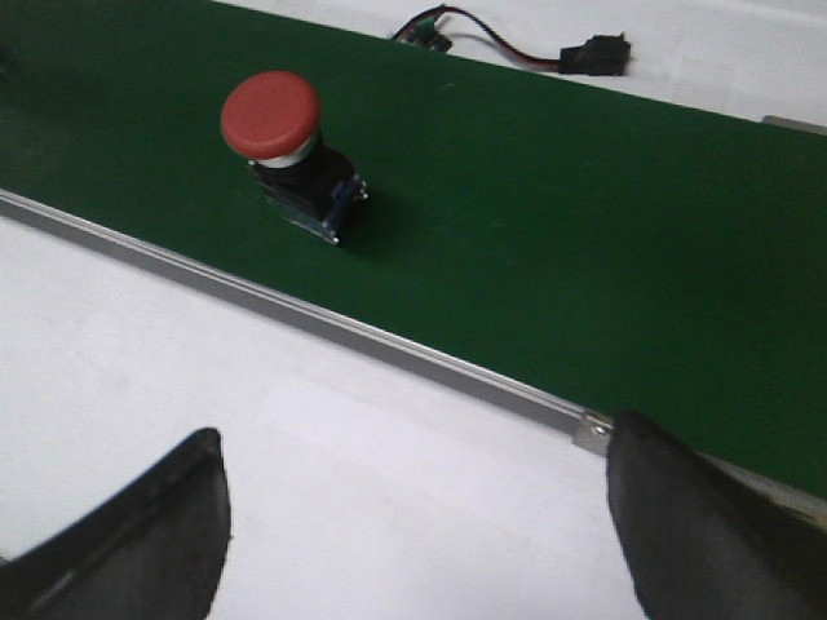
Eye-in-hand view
Query: Let me know the depth of the red button. I need it in m. Answer in a sentence.
Result: Measured from the camera, the red button is 0.237 m away.
Query: Ignore everything else; how wide is the red button? I need it in m. Answer in a sentence.
Result: The red button is roughly 0.037 m across.
